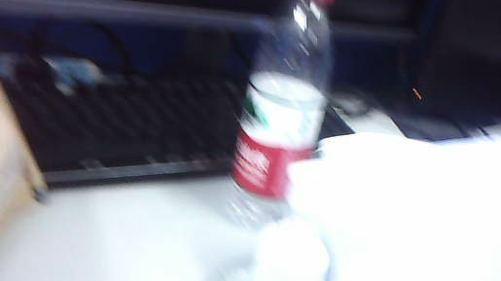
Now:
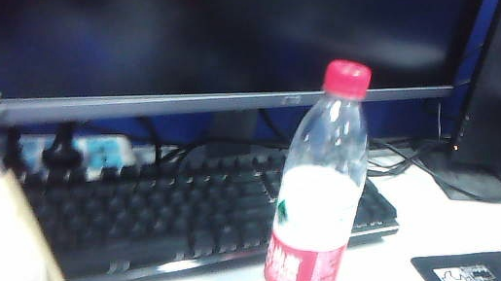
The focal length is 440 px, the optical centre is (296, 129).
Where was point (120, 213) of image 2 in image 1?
[91, 120]
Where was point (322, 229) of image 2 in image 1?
[288, 126]
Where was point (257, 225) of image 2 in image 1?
[225, 138]
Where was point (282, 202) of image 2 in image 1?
[250, 99]
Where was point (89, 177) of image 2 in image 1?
[60, 90]
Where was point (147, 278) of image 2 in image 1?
[122, 179]
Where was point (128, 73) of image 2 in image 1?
out of view
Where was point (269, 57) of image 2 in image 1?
out of view
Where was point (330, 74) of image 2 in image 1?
out of view
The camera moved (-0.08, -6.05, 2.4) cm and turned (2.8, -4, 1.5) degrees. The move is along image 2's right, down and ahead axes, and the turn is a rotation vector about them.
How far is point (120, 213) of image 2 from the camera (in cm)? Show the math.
Same point in image 1: (91, 120)
Lens distortion: small
Without the rotation = (91, 120) rotated by (-2.8, 4, -1.5) degrees = (127, 146)
Disparity in y = 146 - 213 = -67 px
Pixels from centre = 146 - 129 = 17 px
Depth = (focal length * move down - pixels from centre * move ahead) / disparity = (440 * (-6.05) - 17 * 2.4) / (-67) = (-2662 - 40.8) / (-67) = -2702.8 / (-67) = 40.3 cm
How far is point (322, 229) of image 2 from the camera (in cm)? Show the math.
Same point in image 1: (288, 126)
Lens distortion: small
Without the rotation = (288, 126) rotated by (-2.8, 4, -1.5) degrees = (319, 147)
Disparity in y = 147 - 229 = -82 px
Pixels from centre = 147 - 129 = 18 px
Depth = (focal length * move down - pixels from centre * move ahead) / disparity = (440 * (-6.05) - 18 * 2.4) / (-82) = (-2662 - 43.2) / (-82) = -2705.2 / (-82) = 33.0 cm
